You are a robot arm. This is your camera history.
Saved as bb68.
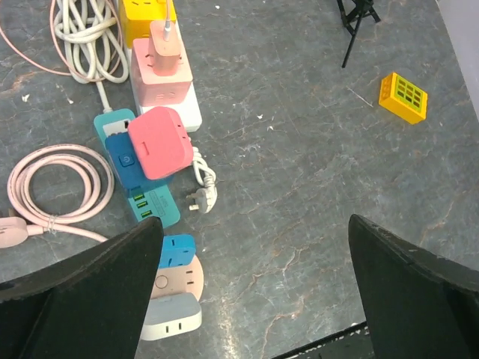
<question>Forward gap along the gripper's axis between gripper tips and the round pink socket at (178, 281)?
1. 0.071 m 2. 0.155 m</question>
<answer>1</answer>
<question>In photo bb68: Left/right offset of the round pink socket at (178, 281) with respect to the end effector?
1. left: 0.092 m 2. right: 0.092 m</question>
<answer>1</answer>
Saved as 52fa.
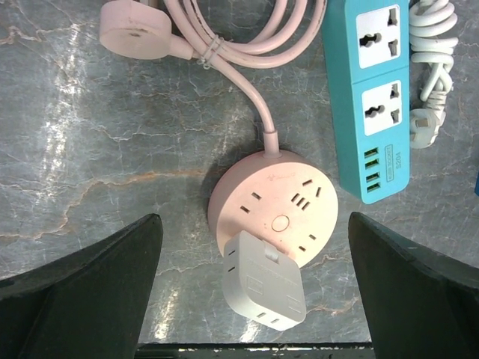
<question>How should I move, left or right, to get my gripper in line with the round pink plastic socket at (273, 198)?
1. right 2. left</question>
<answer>1</answer>
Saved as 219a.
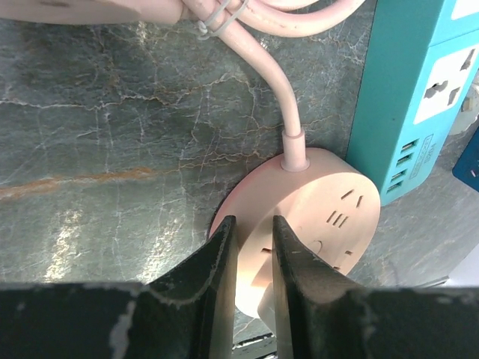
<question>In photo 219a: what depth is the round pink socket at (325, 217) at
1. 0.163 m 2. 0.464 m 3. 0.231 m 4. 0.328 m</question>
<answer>1</answer>
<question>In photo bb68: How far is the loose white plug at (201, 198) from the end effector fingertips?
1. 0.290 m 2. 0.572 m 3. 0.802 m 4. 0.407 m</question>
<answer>1</answer>
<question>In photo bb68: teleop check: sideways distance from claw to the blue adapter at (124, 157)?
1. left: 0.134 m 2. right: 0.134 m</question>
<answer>1</answer>
